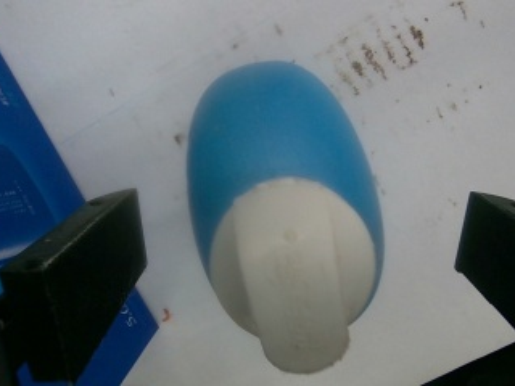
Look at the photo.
If the blue box at pixel (0, 190) must leave the photo by the nearest side, which way does it travel, right or left?
A) left
B) right
A) left
Which vertical line of a 3x3 composition grid lies farther from the blue box at pixel (0, 190): left or right?
A) right
B) left
A) right
